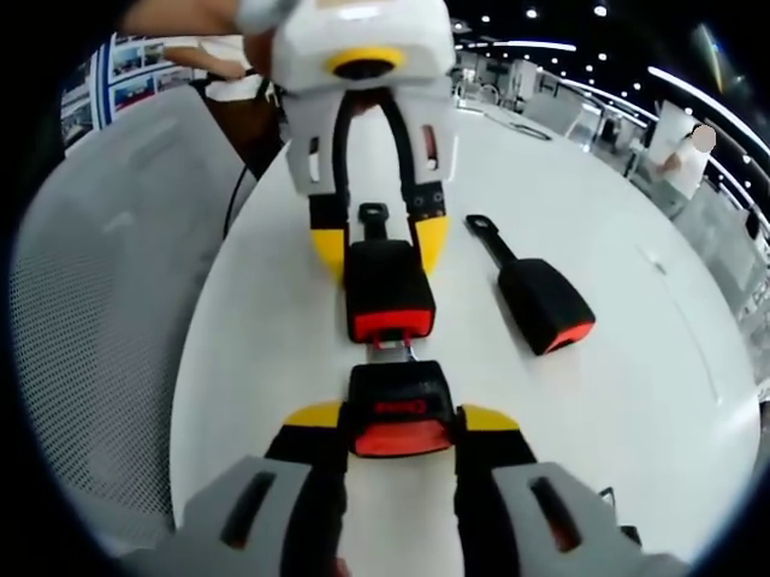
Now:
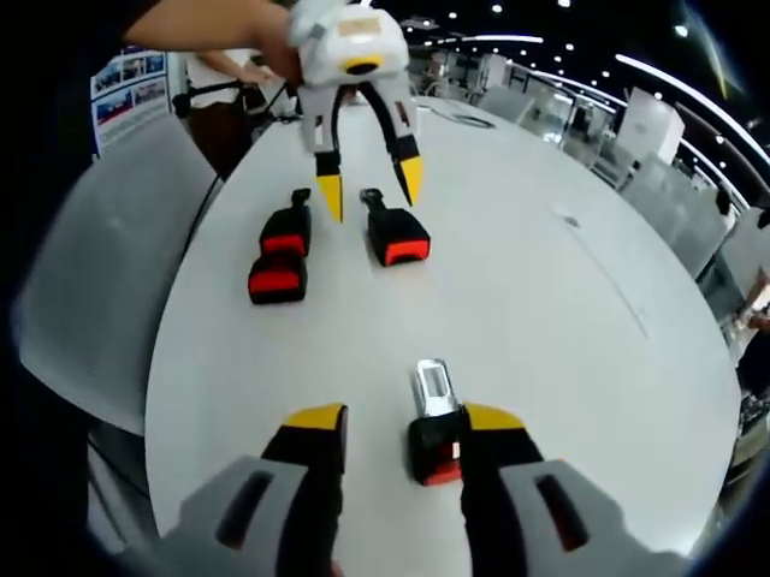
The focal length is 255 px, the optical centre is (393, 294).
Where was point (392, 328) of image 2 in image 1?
[555, 452]
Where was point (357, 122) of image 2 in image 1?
hidden
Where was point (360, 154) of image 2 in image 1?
hidden
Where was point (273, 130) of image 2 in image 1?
hidden
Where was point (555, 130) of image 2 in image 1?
[583, 140]
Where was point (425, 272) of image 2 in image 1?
[576, 358]
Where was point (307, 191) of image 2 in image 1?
[387, 208]
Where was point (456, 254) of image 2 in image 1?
[596, 326]
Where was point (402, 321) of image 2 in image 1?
[564, 439]
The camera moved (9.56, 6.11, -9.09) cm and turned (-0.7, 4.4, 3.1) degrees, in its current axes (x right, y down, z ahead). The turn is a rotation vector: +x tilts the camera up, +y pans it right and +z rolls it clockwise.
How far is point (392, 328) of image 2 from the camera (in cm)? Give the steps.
Match in image 1: (555, 452)
Lens distortion: too large to triangulate
Estimated depth ≈ 20.8 cm
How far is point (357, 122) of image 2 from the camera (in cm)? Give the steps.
Match in image 1: hidden, so can't triangulate
Estimated depth ≈ 64.9 cm
